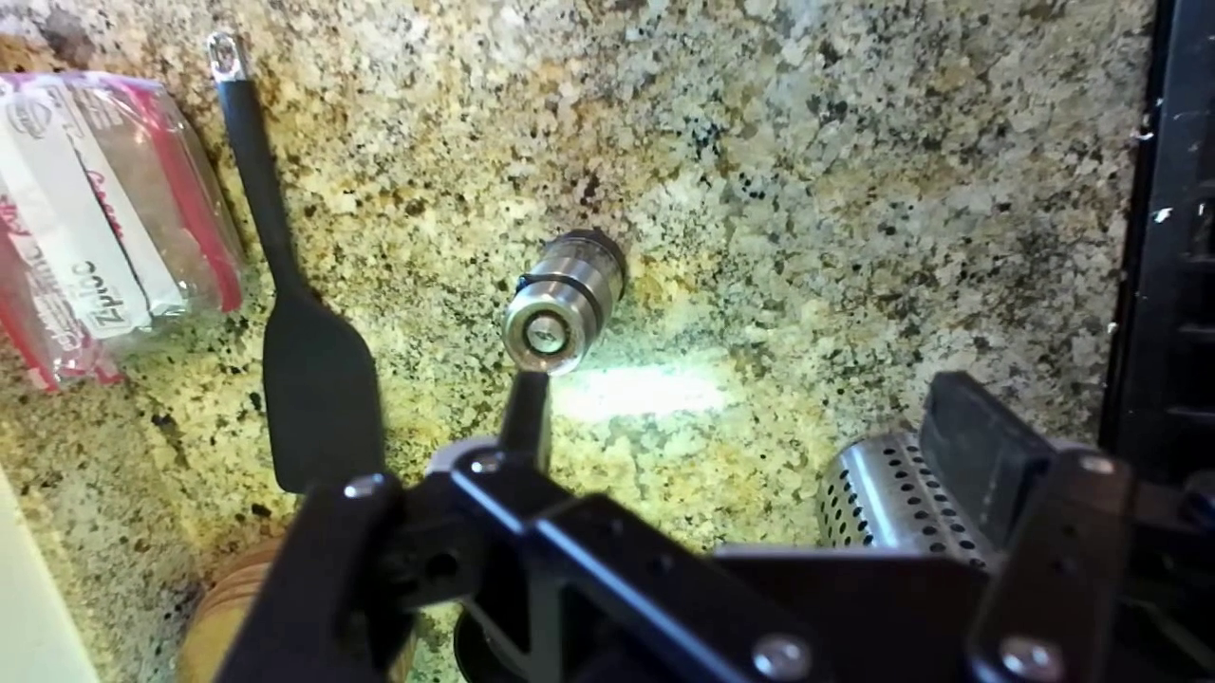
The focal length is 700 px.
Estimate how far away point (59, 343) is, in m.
0.465
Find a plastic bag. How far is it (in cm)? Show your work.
Location: (120, 248)
Endpoints: (121, 77), (121, 355)
Span in the image = 355 - 77 = 278 px
Real span: about 18.7 cm
Distance from the camera = focal length * real span / span in the image = 700 * 18.7 / 278 = 47.1 cm
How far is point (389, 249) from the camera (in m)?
0.503
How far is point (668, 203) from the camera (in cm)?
46.8
